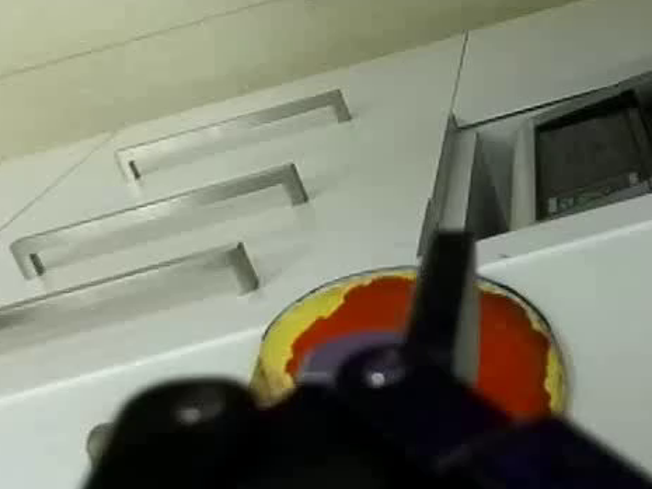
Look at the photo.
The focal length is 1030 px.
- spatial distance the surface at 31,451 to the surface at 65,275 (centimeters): 29.4
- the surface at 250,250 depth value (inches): 31.7
